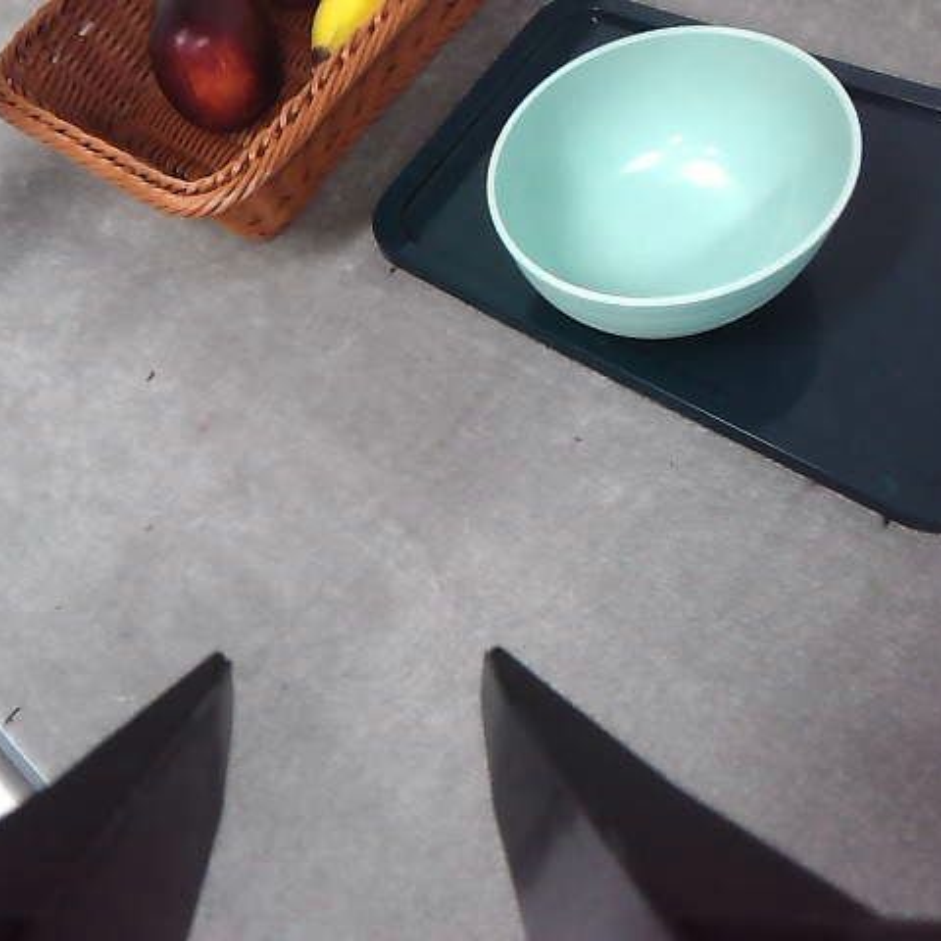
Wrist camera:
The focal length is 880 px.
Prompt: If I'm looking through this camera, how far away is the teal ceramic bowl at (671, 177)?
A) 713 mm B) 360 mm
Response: B)

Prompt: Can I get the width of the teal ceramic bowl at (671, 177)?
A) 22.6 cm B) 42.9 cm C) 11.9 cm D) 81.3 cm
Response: C)

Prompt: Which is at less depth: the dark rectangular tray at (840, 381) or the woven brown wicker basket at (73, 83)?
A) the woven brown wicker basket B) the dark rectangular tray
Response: B)

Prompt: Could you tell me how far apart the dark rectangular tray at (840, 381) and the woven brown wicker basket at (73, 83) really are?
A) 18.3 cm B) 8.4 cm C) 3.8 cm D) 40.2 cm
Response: D)

